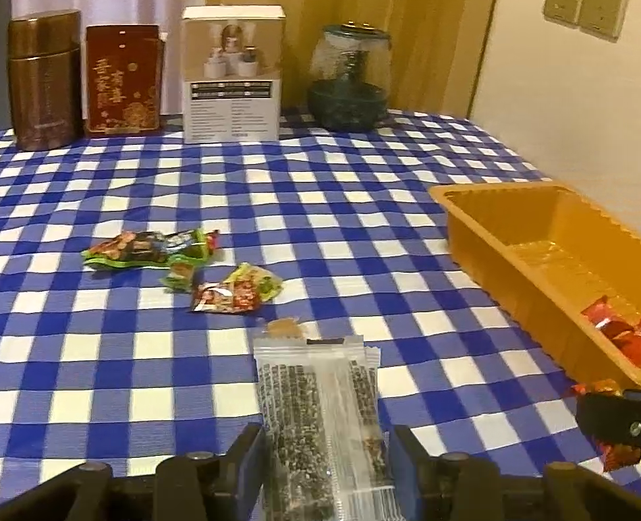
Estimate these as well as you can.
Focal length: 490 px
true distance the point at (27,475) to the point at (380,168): 53 centimeters
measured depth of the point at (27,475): 22 centimeters
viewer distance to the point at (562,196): 51 centimeters
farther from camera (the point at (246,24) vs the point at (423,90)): the point at (423,90)
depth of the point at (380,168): 63 centimeters
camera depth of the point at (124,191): 51 centimeters
